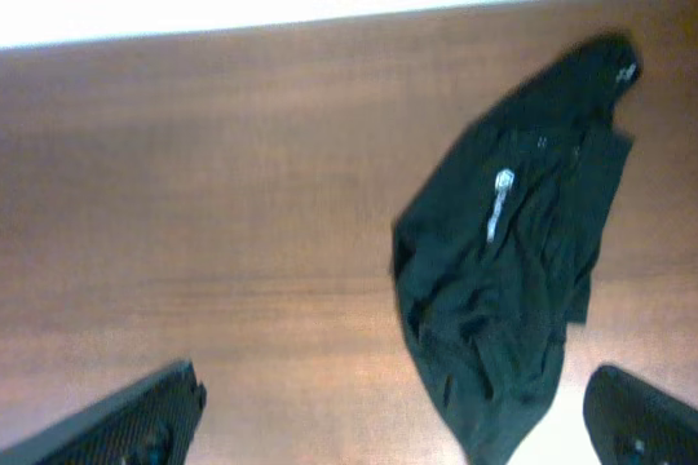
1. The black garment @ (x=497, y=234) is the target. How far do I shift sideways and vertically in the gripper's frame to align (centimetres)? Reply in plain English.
Move the gripper 12 centimeters right and 14 centimeters down.
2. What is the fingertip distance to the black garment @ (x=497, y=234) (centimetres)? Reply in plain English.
I'd put it at 43 centimeters.
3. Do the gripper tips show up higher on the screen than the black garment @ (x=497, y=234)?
No.
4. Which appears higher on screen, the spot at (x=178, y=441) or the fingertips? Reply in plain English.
In the image, the fingertips appear higher than the spot at (x=178, y=441).
